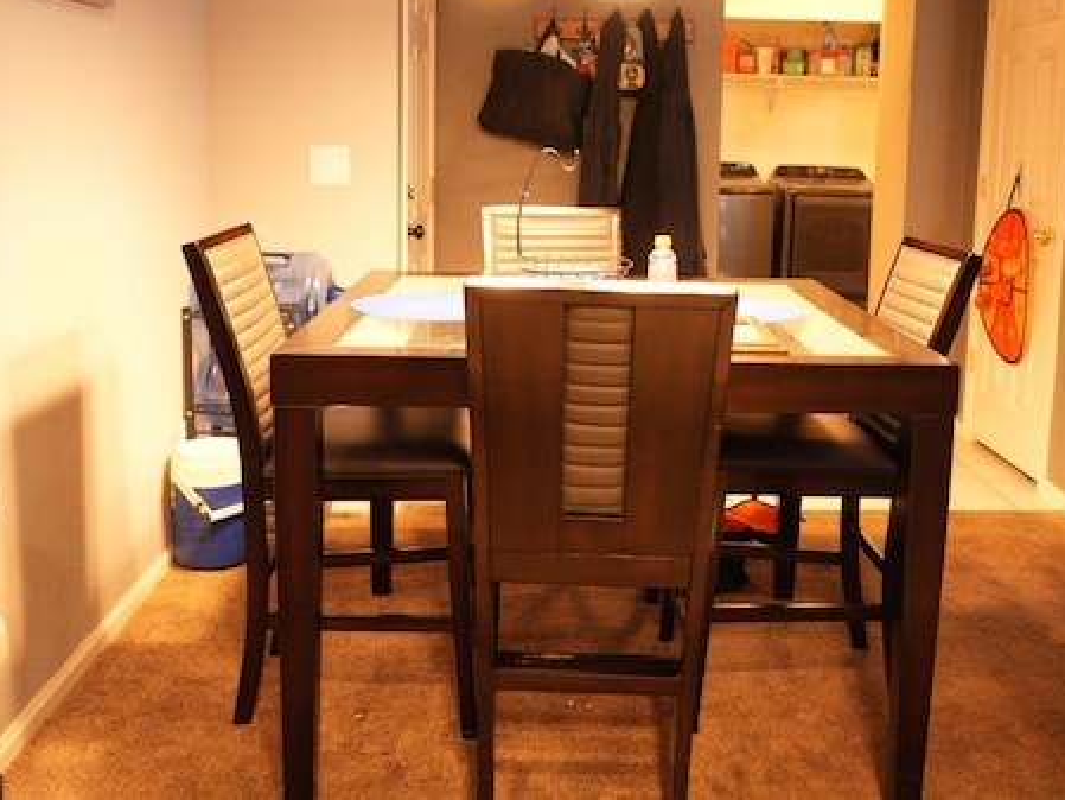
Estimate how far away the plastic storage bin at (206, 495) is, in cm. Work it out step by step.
Endpoints: (202, 436), (208, 570)
Real span ≈ 36.4 cm
Apparent span = √((208 - 202)² + (570 - 436)²) = 134 px
Focal length ≈ 1160 px
Depth = focal length × real span / apparent span = 1160 × 36.4 / 134 = 315.1 cm
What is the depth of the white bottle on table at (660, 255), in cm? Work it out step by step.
Endpoints: (662, 234), (662, 282)
Real span ≈ 11.1 cm
Apparent span = 282 - 234 = 48 px
Depth = focal length × real span / apparent span = 1160 × 11.1 / 48 = 268.2 cm
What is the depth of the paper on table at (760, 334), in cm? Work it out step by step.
Endpoints: (732, 345), (788, 348)
Real span ≈ 10.7 cm
Apparent span = √((788 - 732)² + (348 - 345)²) = 56 px
Depth = focal length × real span / apparent span = 1160 × 10.7 / 56 = 221.6 cm
